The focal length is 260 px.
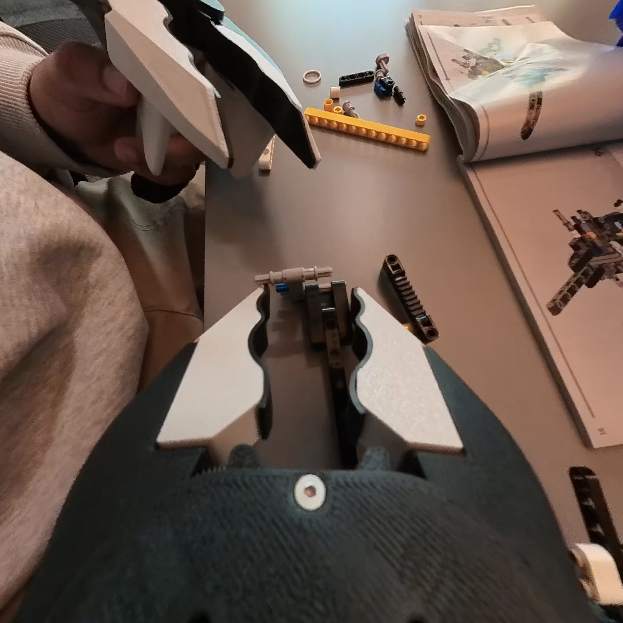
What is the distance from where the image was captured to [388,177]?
0.196 metres

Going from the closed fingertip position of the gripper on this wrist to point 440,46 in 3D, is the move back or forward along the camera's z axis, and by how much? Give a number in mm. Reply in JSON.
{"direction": "forward", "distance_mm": 73}

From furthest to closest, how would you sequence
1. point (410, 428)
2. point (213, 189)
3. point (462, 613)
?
point (213, 189) → point (410, 428) → point (462, 613)

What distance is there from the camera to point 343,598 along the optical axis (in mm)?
38

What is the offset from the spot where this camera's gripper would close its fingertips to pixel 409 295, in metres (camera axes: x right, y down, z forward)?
(0.056, 0.005, -0.004)

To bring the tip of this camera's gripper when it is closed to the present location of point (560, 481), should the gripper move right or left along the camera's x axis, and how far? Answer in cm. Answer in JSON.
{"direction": "right", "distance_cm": 12.2}

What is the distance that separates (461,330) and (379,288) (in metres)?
0.054

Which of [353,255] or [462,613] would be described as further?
[353,255]

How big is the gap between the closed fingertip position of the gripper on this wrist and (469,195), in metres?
0.137

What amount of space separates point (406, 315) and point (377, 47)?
26.5 centimetres

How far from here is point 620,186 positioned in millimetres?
179

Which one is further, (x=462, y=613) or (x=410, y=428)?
(x=410, y=428)

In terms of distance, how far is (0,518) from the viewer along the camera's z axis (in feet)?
0.402

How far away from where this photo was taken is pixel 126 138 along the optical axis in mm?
151

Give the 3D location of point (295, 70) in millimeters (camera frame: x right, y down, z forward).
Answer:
(-15, -222, 241)

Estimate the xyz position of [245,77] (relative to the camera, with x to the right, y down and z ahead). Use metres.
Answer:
(-0.034, -0.119, 0.133)

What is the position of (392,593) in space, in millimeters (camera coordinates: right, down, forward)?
(12, 42, 39)

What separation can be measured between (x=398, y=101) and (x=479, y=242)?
142mm

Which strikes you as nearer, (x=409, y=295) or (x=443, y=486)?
(x=443, y=486)

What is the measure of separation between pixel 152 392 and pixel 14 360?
90 millimetres

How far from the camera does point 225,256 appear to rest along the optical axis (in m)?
0.180

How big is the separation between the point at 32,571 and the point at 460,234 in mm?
302

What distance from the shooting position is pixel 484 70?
21.2 centimetres

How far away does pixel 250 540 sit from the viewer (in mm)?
44

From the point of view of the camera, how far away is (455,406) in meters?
0.071

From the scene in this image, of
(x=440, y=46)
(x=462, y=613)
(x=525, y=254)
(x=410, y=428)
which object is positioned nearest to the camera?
(x=462, y=613)
